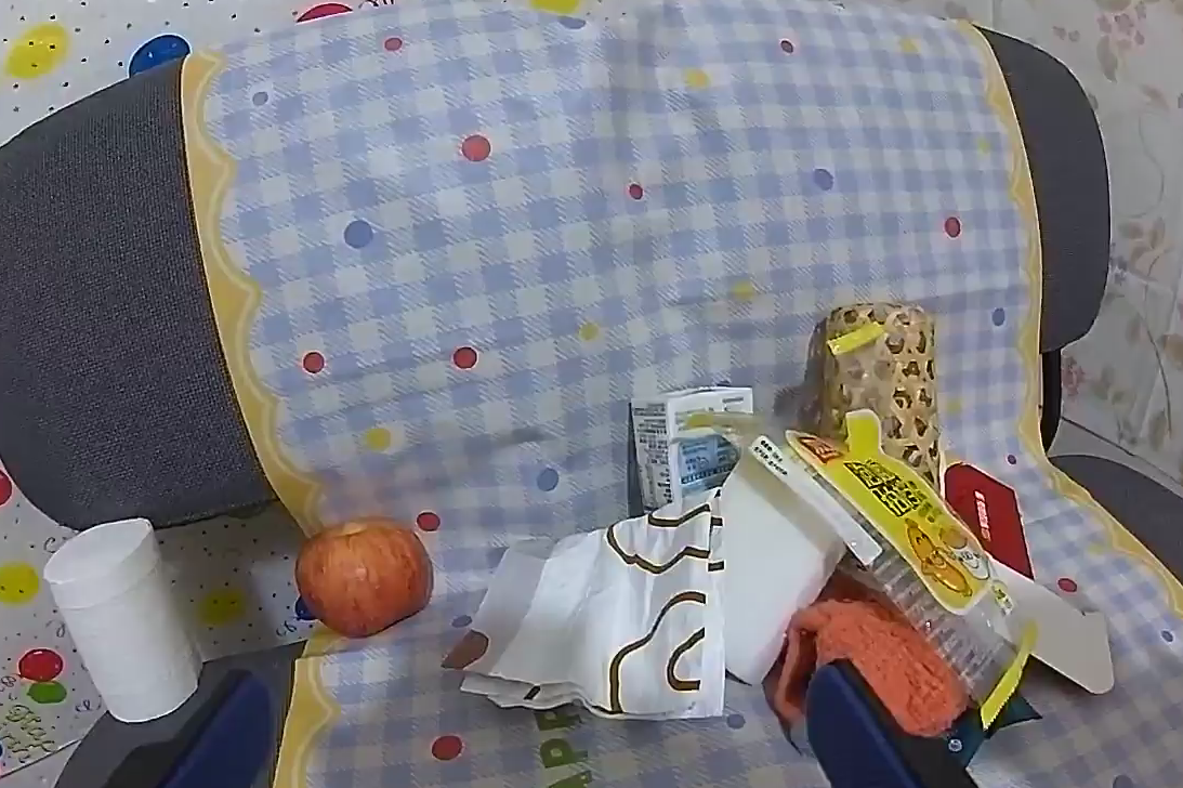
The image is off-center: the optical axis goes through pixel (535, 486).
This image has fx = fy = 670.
Relative to the camera, what is the 3D location of the white paper roll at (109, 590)? Give three values in centimetres along the axes x right, y up, z backward.
(-23.5, -5.4, -30.8)

Give the red apple's coordinates in the camera frame, in centimetres, with axes x right, y up, z backward.
(-10.2, -4.9, -37.6)

